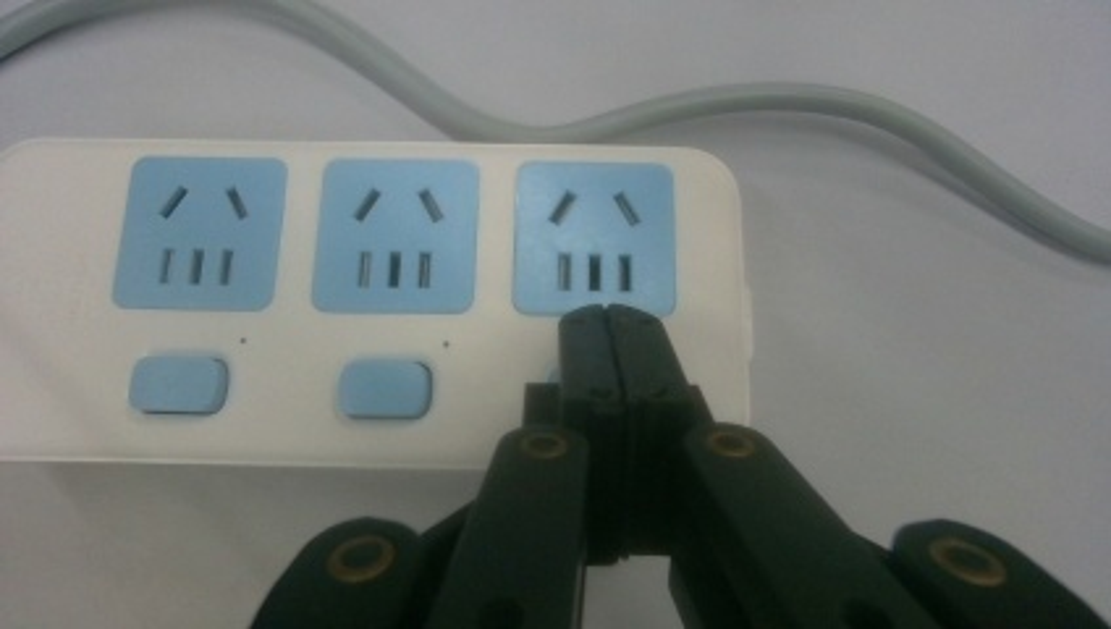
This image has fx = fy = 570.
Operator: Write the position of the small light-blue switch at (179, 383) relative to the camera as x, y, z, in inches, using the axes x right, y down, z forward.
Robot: (-3.0, 0.6, 4.5)
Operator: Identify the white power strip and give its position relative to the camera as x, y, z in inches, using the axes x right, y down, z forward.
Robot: (-1.9, 0.2, 4.7)
